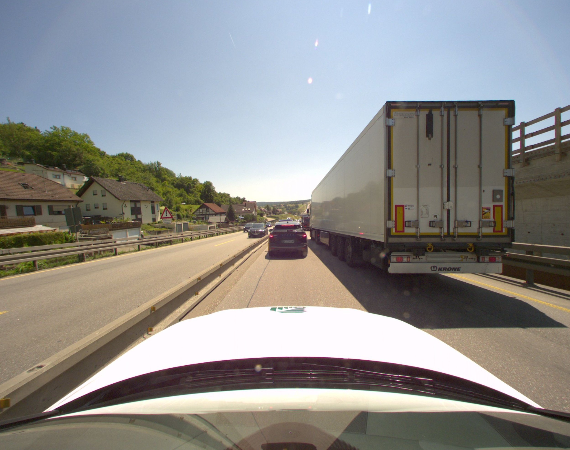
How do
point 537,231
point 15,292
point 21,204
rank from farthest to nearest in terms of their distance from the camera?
point 21,204, point 537,231, point 15,292

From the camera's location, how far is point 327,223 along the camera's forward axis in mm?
11087

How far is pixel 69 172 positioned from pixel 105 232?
4882 cm

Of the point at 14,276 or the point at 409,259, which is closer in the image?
the point at 409,259

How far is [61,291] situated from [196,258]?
4.97m

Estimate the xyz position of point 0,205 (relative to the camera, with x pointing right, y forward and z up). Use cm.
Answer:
(-3063, 2402, 213)

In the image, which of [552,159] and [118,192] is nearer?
[552,159]

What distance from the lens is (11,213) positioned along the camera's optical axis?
81.5 feet

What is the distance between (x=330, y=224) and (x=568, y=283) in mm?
7069

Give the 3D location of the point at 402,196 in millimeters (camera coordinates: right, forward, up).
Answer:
(2286, 4266, 539)

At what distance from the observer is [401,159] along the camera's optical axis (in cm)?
426

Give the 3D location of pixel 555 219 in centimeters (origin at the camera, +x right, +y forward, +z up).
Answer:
(1050, 850, 21)

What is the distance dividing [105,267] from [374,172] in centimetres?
1025

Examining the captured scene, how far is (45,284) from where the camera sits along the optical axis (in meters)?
6.26

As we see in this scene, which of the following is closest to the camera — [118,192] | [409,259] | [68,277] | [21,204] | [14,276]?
[409,259]

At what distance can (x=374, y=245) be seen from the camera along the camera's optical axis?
6299 millimetres

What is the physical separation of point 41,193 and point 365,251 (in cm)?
4016

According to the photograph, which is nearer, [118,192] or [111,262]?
[111,262]

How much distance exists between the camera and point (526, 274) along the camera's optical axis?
5.38m

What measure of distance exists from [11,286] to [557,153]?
17263 mm

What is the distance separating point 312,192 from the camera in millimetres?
17535

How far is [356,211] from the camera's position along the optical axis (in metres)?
6.49

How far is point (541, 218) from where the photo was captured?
8980 millimetres
